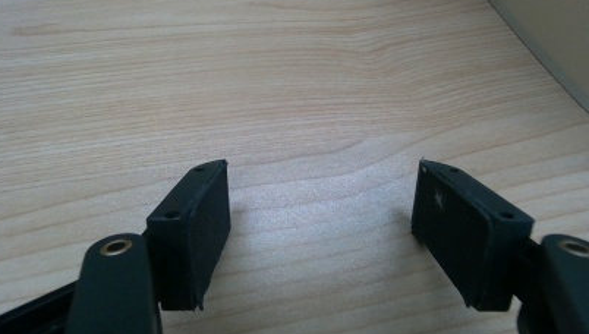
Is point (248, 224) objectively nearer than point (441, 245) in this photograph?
No

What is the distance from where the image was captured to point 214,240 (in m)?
0.09

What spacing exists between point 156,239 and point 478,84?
19.0cm

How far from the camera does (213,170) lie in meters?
0.09

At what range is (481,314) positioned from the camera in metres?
0.11

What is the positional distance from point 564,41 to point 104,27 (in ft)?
0.90

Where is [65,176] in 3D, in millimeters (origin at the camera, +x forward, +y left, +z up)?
(146, 108, -4)

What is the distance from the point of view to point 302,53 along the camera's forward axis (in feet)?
0.62

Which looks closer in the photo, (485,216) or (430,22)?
(485,216)

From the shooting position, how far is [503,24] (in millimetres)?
212

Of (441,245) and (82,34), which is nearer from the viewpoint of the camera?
(441,245)

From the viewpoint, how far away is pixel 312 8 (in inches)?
8.29

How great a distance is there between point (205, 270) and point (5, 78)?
0.18 meters

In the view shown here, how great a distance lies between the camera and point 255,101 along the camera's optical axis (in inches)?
6.74

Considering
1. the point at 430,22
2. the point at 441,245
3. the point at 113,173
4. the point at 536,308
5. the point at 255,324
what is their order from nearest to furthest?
the point at 536,308
the point at 441,245
the point at 255,324
the point at 113,173
the point at 430,22

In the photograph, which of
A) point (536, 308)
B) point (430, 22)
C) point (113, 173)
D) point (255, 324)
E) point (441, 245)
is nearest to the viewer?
point (536, 308)

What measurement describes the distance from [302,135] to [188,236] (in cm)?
10.1

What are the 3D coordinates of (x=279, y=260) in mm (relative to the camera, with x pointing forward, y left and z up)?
(132, 6, -39)

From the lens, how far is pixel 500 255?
0.07 m

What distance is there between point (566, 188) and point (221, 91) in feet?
0.59

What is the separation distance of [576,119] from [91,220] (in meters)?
0.25

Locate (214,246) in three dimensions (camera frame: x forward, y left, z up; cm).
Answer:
(8.8, 2.2, -2.2)

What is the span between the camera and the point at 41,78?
173 mm
